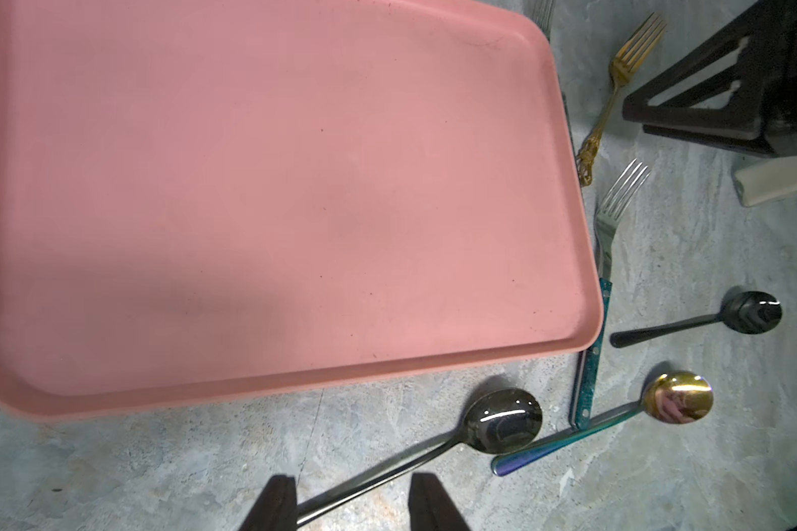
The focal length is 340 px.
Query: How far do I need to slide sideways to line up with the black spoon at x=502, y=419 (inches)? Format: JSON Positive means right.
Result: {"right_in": 3.7}
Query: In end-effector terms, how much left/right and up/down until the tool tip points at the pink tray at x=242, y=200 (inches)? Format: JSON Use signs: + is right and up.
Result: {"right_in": -2.6, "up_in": 1.7}
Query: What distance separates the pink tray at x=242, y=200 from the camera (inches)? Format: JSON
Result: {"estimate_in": 7.9}
